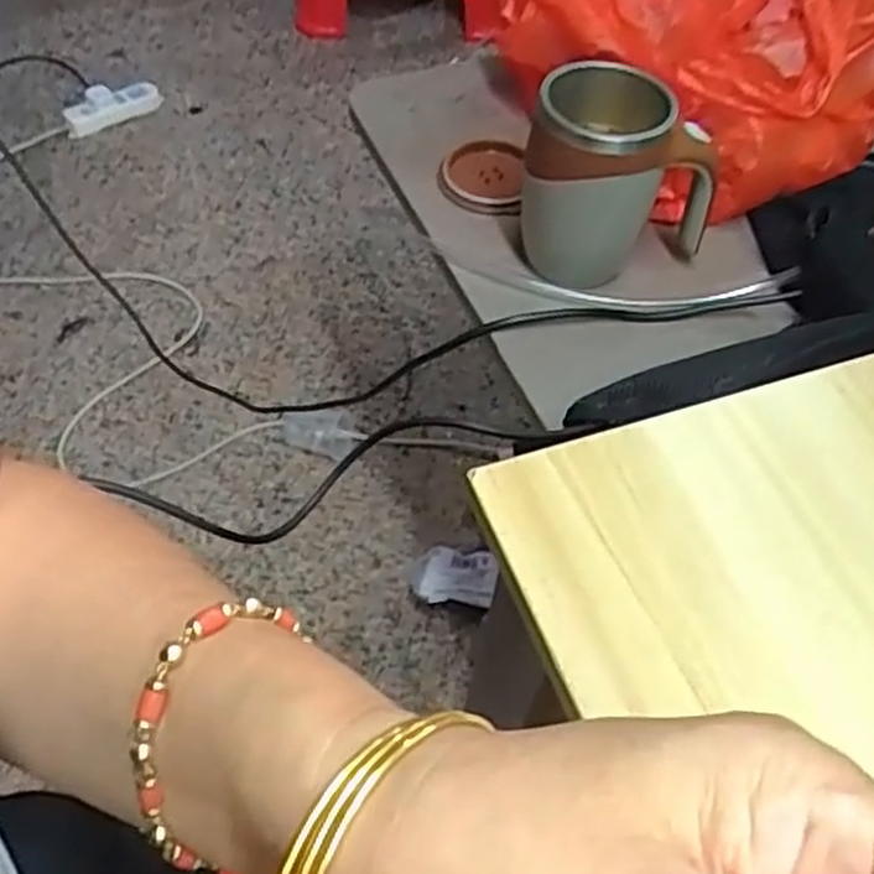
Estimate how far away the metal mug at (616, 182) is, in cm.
63.8
